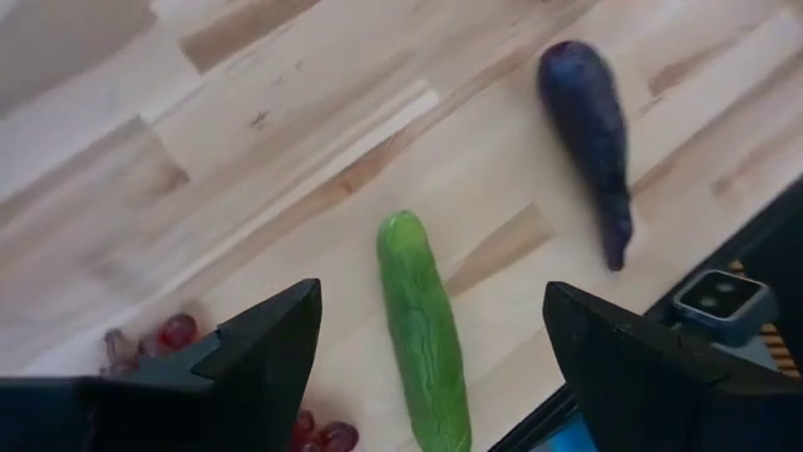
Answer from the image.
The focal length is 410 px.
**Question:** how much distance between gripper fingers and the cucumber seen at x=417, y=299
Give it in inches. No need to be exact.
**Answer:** 5 in

